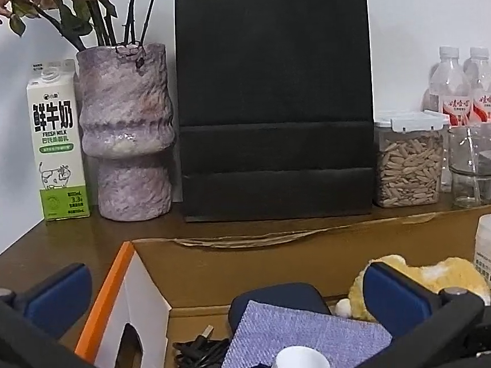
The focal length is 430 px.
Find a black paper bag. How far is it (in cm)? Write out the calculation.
Position in the image: (274, 52)
Endpoints: (178, 98), (371, 89)
Apparent size = sqrt((371 - 178)**2 + (98 - 89)**2) = 193 px
Physical size ~ 25.5 cm
Depth = focal length * physical size / apparent size = 430 * 25.5 / 193 = 56.8 cm
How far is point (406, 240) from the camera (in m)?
0.337
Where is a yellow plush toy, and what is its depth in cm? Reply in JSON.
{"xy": [455, 272], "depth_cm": 25.8}
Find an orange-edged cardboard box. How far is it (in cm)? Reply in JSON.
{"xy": [163, 290], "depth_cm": 34.0}
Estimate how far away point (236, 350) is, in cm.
25.0
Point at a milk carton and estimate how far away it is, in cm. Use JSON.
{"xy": [52, 94], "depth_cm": 57.9}
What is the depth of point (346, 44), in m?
0.526
